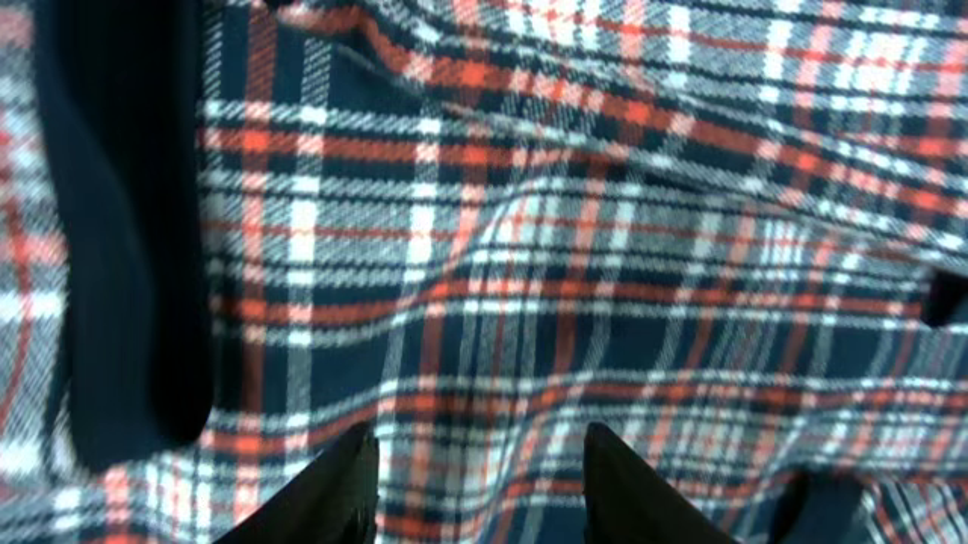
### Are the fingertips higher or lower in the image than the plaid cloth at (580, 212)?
In the image, the fingertips appear lower than the plaid cloth at (580, 212).

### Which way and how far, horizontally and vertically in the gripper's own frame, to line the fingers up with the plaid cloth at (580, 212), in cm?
Shift 2.7 cm right and 2.7 cm up.

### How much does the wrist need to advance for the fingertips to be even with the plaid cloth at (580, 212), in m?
Estimated 0.062 m.

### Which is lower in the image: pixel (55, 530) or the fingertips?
Pixel (55, 530) is lower in the image.

